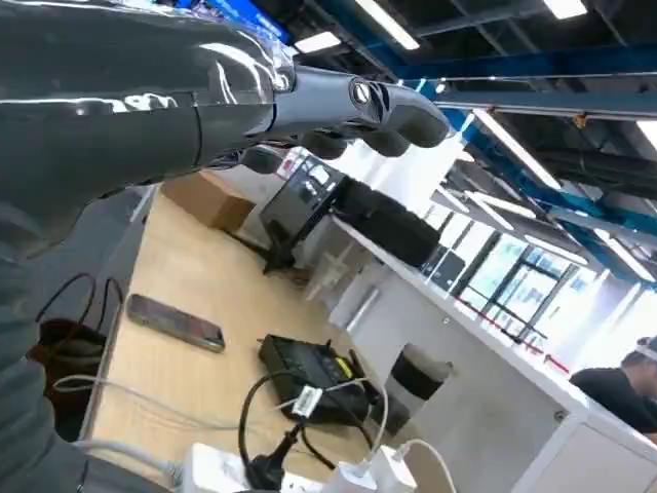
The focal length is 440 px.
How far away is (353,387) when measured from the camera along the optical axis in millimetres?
685

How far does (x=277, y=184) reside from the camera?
1651 millimetres

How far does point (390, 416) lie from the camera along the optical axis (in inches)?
29.92

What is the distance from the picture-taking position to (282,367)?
66.4 centimetres

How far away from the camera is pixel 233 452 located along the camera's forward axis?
0.470 meters
